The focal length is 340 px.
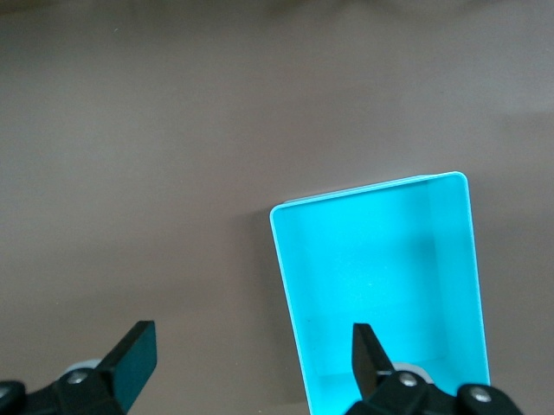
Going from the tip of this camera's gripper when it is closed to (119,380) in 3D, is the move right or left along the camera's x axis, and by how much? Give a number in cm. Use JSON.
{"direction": "left", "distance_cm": 4.5}

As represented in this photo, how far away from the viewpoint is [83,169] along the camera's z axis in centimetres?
51.7

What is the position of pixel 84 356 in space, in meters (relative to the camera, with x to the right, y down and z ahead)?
(-0.331, 0.252, 0.565)

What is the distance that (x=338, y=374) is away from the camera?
1.806 ft

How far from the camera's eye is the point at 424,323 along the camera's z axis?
53.0 centimetres

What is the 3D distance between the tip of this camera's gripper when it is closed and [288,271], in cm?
31.6

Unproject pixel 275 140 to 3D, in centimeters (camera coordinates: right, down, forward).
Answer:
(-0.5, -10.2, 49.8)

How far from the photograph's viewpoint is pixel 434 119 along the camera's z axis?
484 mm

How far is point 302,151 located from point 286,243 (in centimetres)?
13.8

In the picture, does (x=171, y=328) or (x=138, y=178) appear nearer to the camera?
(x=138, y=178)

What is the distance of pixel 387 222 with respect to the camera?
0.51m

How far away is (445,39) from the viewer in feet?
1.53

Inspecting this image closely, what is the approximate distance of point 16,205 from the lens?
53.1cm

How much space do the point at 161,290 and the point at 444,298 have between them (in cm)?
44.7

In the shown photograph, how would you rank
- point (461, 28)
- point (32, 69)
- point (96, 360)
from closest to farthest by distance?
point (461, 28), point (32, 69), point (96, 360)

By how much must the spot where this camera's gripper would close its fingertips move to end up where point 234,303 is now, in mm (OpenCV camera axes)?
(-61, 92, 375)

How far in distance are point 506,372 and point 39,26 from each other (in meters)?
0.90

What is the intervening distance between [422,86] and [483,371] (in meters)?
0.40

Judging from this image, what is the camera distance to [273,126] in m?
0.49

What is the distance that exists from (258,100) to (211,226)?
7.97 inches

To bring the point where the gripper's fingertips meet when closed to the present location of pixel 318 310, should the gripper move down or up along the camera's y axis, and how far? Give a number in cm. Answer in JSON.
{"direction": "down", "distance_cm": 10.4}

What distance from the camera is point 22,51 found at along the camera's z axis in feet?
1.62

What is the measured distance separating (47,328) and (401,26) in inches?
28.85

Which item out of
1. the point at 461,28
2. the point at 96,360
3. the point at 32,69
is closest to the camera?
the point at 461,28

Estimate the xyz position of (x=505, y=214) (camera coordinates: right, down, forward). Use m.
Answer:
(0.340, 0.009, 0.499)

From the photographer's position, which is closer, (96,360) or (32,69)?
(32,69)
